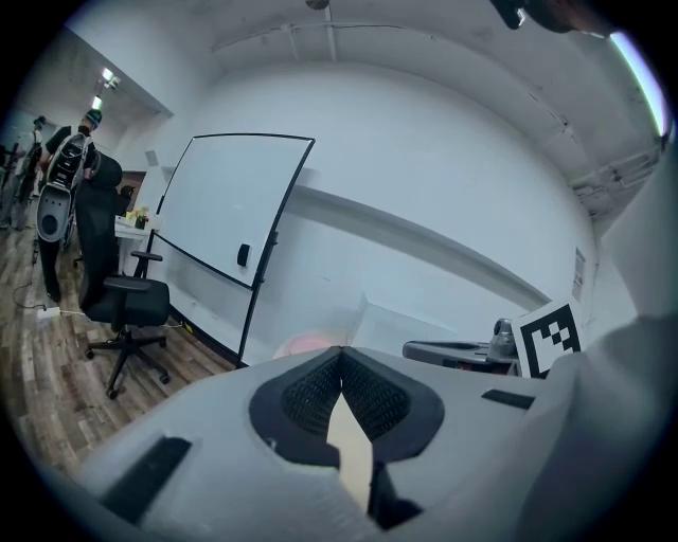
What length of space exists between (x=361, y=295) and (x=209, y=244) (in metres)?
1.007

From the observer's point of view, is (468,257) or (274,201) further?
(468,257)

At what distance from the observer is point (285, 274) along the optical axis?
1073mm

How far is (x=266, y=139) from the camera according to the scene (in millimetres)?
790

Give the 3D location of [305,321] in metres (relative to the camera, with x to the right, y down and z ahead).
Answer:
(-0.223, 0.367, 1.047)

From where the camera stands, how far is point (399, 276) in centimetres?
100.8

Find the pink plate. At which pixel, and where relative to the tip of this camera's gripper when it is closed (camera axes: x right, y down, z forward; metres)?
(308, 344), offset (-0.126, 0.257, 0.489)

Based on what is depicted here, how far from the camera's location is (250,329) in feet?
3.544

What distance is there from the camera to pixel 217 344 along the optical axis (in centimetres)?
77.5

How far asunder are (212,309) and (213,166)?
110.7 centimetres

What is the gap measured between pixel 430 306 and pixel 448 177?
873 mm

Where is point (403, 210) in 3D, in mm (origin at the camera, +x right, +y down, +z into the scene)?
(376, -335, 859)

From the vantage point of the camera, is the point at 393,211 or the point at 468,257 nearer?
the point at 393,211

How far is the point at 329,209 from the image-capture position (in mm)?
1061

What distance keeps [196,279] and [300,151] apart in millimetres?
1337

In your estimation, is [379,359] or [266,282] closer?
[379,359]

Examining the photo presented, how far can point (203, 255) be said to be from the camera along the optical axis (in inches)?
31.59

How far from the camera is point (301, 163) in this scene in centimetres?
76.5
